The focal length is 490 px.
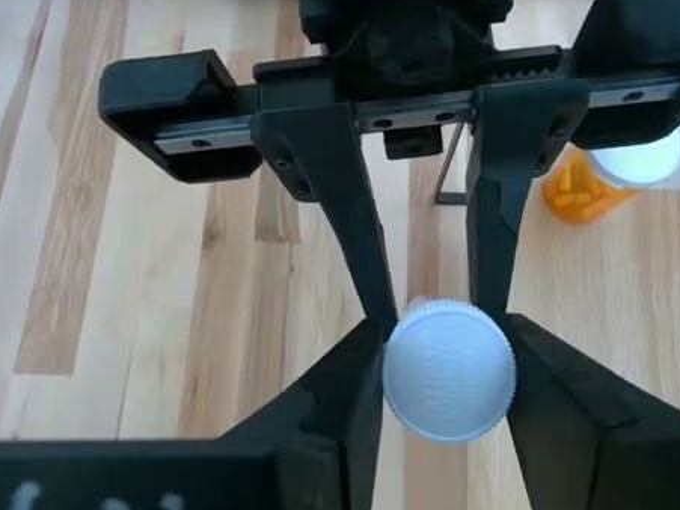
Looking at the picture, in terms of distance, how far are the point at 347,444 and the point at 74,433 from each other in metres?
0.398

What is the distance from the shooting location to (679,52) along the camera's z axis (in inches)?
4.74

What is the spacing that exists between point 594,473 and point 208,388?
0.368 meters

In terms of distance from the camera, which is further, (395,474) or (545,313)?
(395,474)

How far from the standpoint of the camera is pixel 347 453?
6.8cm

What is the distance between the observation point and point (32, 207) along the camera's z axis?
0.444 metres

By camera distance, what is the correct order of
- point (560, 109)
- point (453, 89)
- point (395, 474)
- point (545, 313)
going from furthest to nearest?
point (395, 474) > point (545, 313) > point (453, 89) > point (560, 109)

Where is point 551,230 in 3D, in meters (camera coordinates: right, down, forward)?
(0.118, -0.014, 0.261)

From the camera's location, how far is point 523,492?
14.06 inches

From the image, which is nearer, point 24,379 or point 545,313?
point 545,313

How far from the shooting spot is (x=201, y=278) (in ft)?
1.374

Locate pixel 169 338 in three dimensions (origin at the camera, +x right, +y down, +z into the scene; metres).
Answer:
(-0.135, 0.067, 0.407)

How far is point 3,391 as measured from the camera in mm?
403

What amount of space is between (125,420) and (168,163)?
0.943 feet

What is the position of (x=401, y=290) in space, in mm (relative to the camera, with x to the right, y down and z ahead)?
(53, 30, 406)

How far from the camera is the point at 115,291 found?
1.378ft

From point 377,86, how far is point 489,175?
44mm

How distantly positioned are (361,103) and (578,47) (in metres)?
0.070

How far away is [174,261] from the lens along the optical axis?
1.392ft

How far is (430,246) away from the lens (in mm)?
415

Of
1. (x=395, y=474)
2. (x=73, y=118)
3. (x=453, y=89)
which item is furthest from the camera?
(x=73, y=118)

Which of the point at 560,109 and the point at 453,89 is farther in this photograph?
the point at 453,89

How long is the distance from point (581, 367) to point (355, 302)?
332mm
